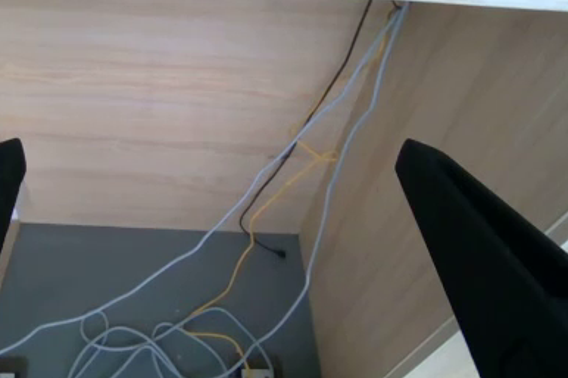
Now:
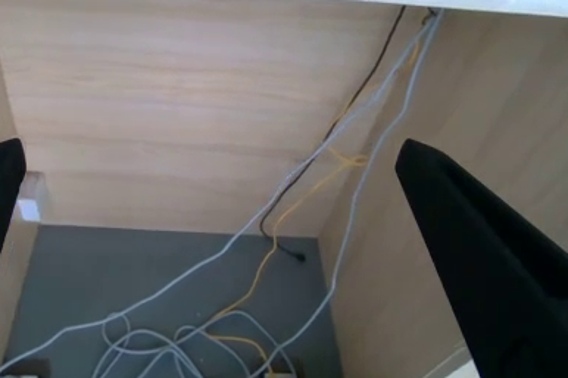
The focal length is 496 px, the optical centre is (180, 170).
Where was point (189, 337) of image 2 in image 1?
[166, 334]
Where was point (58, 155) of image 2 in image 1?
[34, 153]
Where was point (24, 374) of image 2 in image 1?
[0, 371]
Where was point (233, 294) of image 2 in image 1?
[212, 291]
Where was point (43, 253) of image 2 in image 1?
[23, 252]
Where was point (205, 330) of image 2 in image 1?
[183, 326]
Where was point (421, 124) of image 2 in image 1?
[389, 116]
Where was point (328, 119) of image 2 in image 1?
[302, 115]
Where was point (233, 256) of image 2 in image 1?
[209, 252]
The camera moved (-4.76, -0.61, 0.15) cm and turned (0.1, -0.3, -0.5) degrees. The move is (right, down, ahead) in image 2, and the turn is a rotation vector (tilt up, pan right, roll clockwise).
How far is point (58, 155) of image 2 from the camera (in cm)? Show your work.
Match in image 1: (34, 153)
Lens distortion: small
With the camera's turn undone = (34, 153) rotated by (-0.1, 0.3, 0.5) degrees = (37, 153)
Disparity in x = 37 - 58 = -21 px
Pixels from centre = 37 - 180 = -143 px
Depth = (focal length · move right - pixels from centre · move ahead) / disparity = (496 · (-4.76) - (-143) · 0.15) / (-21) = (-2360.96 - (-21.45)) / (-21) = -2339.51 / (-21) = 111.4 cm
